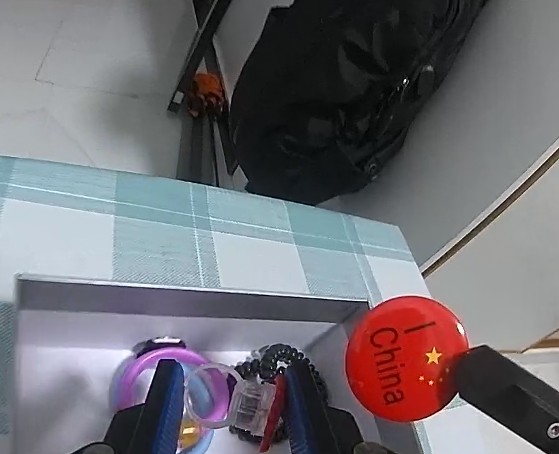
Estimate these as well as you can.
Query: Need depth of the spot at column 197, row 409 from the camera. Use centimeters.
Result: 19.1 cm
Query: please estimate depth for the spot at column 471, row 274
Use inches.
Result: 21.9 in
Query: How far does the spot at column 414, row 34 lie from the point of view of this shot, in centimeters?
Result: 39.6 cm
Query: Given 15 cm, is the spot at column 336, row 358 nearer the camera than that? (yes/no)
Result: no
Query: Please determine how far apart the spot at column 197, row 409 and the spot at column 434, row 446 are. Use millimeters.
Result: 187 mm
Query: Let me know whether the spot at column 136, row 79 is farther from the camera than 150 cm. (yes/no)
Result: no
